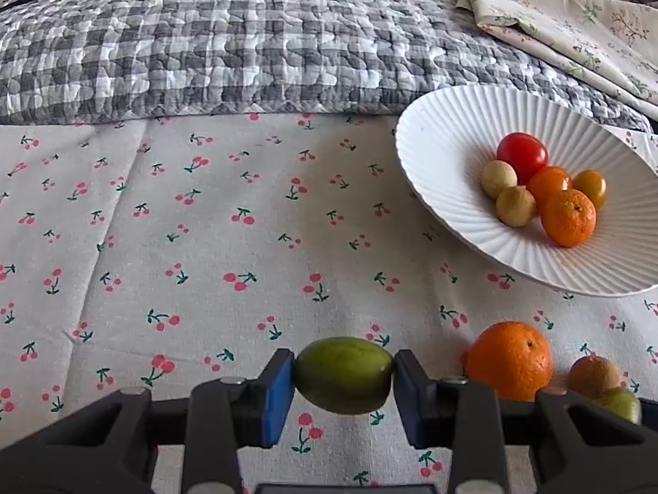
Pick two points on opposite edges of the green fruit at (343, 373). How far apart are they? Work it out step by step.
Physical size ≈ 2.5 cm
Opposite edges: (343, 336), (343, 415)
Size in the image = 415 - 336 = 79 px
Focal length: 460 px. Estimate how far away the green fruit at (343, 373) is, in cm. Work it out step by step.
Depth = focal length × physical size / size in the image = 460 × 2.5 / 79 = 14.6 cm
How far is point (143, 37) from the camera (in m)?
0.33
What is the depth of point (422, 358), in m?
0.23
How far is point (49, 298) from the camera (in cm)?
22.3
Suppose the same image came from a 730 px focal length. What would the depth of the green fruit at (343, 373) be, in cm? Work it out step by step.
Depth = focal length × physical size / size in the image = 730 × 2.5 / 79 = 23.1 cm
